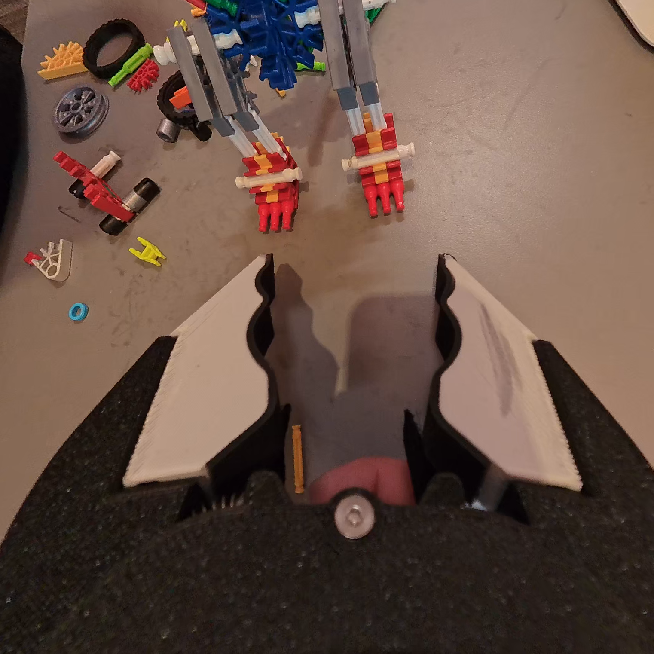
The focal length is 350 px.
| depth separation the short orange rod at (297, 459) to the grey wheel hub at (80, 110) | 80 mm |
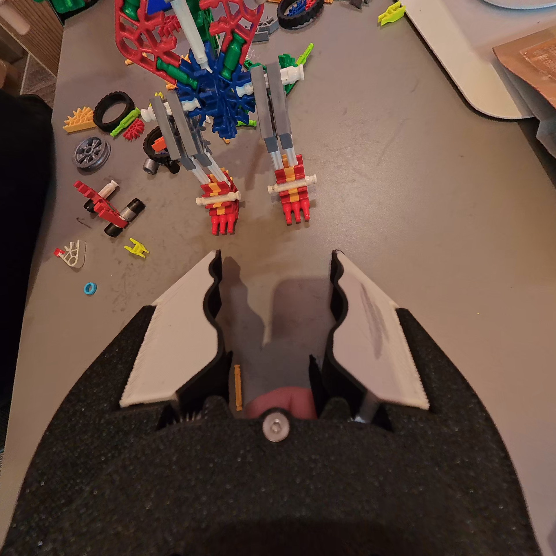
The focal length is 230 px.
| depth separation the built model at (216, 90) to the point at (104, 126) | 123 mm |
